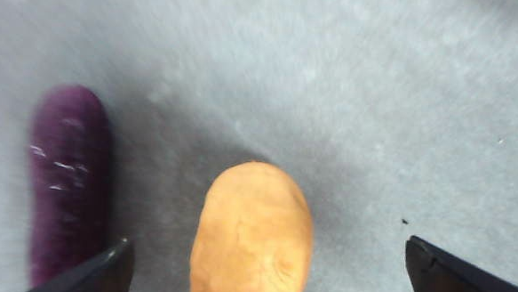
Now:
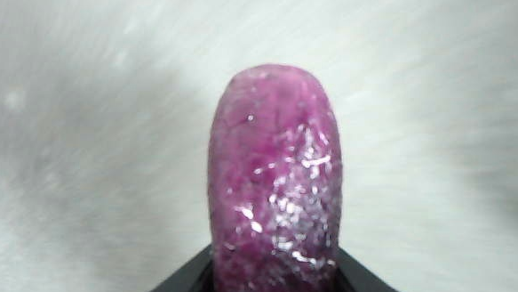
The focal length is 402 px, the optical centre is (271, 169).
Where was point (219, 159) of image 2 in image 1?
moved
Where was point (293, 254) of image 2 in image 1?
moved
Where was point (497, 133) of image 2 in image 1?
out of view
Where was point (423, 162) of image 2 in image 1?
[379, 43]
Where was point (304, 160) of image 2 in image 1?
moved
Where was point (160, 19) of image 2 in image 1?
out of view
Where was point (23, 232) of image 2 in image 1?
out of view
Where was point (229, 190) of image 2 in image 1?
moved
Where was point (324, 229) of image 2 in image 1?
moved
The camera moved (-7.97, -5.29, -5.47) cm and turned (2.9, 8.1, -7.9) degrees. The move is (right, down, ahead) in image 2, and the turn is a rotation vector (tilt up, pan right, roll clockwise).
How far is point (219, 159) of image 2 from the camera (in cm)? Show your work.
Match in image 1: it moved, so can't triangulate
Estimated depth ≈ 9.4 cm
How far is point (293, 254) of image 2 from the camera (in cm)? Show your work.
Match in image 1: it moved, so can't triangulate
Estimated depth ≈ 9.0 cm
